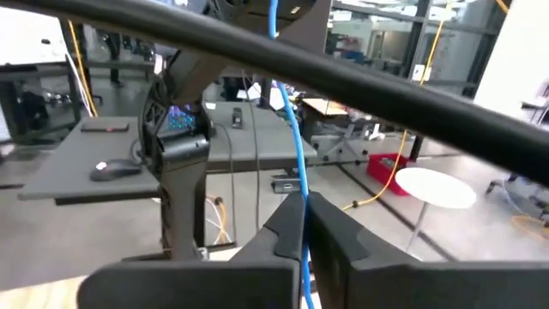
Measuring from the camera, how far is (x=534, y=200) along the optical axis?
2.575 meters

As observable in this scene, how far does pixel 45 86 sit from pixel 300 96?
2518 mm

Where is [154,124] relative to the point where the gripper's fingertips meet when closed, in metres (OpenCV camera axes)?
(-0.166, -0.056, 0.234)

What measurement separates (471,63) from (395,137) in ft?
6.677

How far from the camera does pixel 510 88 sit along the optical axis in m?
4.070

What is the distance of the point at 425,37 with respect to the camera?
3.871 m

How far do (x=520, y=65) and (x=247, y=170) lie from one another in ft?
16.029

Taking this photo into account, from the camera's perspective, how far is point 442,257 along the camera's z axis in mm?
1946

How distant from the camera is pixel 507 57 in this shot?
4079 mm

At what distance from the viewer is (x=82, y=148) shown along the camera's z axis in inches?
34.93

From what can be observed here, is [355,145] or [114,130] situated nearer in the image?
[114,130]

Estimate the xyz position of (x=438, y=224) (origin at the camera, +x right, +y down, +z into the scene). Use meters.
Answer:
(1.337, 0.582, 2.310)

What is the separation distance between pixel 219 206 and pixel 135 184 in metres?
1.522

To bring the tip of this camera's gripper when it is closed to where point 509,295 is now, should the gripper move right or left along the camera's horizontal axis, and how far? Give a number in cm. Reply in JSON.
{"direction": "right", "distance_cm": 1.9}

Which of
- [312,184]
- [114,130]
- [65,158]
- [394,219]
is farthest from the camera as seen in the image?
[312,184]

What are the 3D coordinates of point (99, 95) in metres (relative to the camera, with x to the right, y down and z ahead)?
(-1.960, -0.645, 2.972)

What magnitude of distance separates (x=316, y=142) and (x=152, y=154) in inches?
130.10

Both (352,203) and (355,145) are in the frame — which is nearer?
(352,203)

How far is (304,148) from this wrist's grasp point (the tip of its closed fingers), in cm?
80.0

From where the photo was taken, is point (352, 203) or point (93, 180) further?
point (352, 203)

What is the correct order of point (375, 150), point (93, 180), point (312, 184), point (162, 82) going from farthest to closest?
point (375, 150)
point (312, 184)
point (93, 180)
point (162, 82)

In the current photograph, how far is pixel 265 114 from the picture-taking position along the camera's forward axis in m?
1.199

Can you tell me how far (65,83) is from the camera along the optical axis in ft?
8.982

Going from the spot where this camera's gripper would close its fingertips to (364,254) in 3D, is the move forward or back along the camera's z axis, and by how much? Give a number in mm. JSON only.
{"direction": "back", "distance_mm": 50}

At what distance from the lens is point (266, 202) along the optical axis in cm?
232.3

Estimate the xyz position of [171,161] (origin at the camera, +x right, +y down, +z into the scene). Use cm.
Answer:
(-14.2, 0.9, 36.2)

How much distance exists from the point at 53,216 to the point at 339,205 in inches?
84.62
